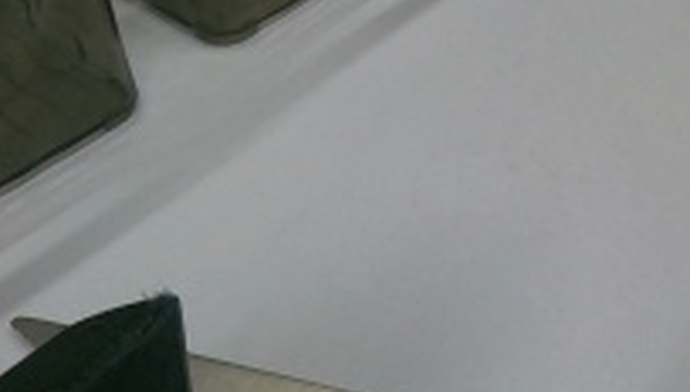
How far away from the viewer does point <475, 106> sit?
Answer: 0.214 metres
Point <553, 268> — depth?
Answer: 0.172 metres
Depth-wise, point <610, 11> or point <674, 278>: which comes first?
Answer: point <674, 278>
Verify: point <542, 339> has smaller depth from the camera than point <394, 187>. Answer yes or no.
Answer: yes
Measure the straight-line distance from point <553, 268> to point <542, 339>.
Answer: 0.021 metres
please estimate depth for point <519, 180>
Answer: 0.193 metres
